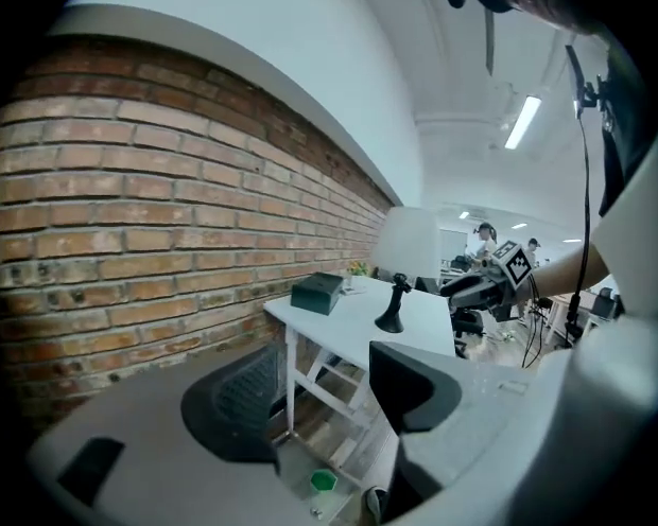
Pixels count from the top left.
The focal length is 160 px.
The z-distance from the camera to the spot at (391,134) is 94.4 cm.
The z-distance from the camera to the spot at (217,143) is 31.5 cm.
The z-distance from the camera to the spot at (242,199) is 42.2 cm.
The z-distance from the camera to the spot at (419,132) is 202.7 cm.
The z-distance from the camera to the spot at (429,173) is 291.8 cm.
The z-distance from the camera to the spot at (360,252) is 116.2 cm.
